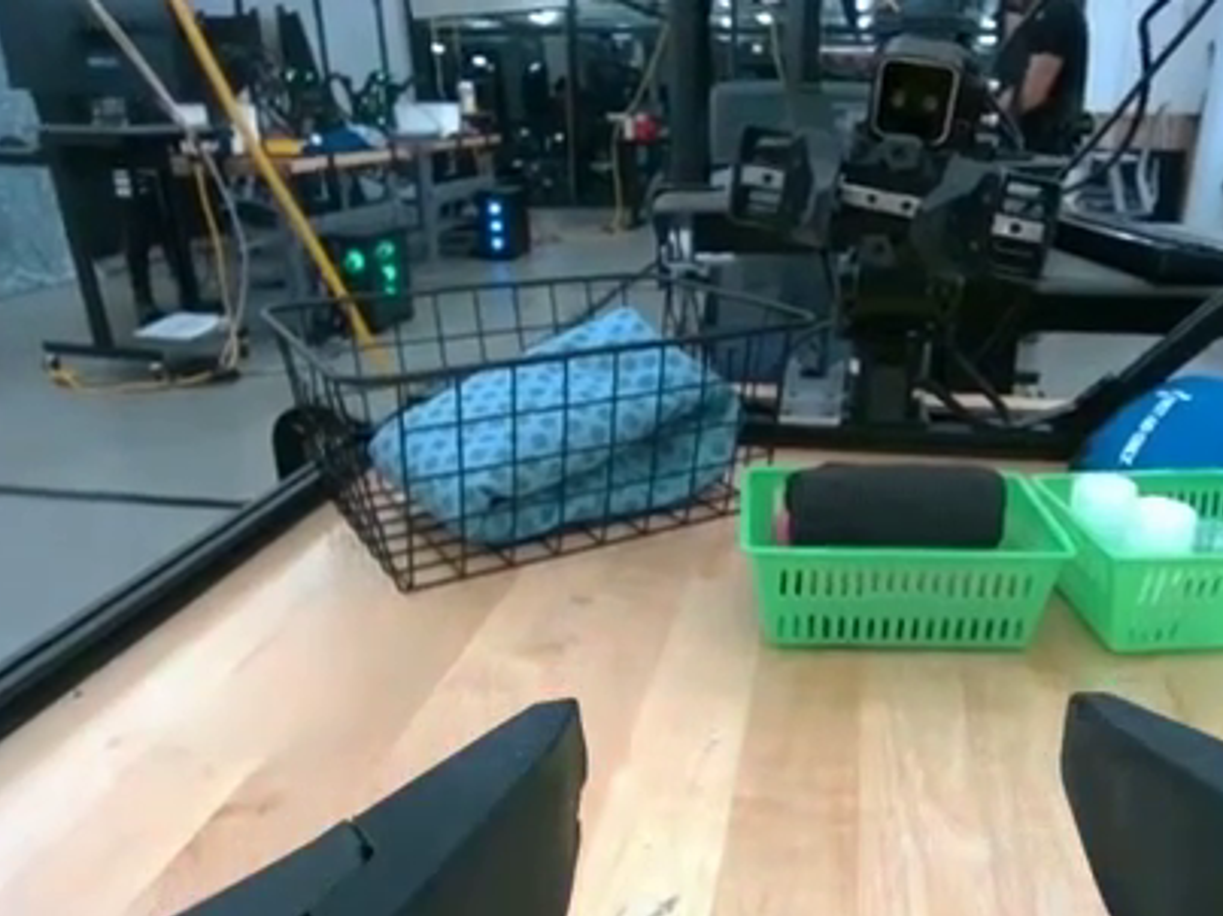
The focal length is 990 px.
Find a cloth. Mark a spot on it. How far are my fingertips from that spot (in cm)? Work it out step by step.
Where the fingertips would meet: at (827, 728), depth: about 11.0 cm
Cloth: at (578, 441), depth: about 58.5 cm
Forward = object depth - fingertip depth = 58.5 - 11.0 = 47.5 cm
Right of the fingertips: about -10.4 cm
Down from the fingertips: about -8.8 cm
Straight-line distance = sqrt(forward^2 + right^2 + down^2) = sqrt(47.5^2 + (-10.4)^2 + (-8.8)^2) = 49.4 cm
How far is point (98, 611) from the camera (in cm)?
47.6
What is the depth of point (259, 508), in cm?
59.7
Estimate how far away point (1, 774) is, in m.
0.388
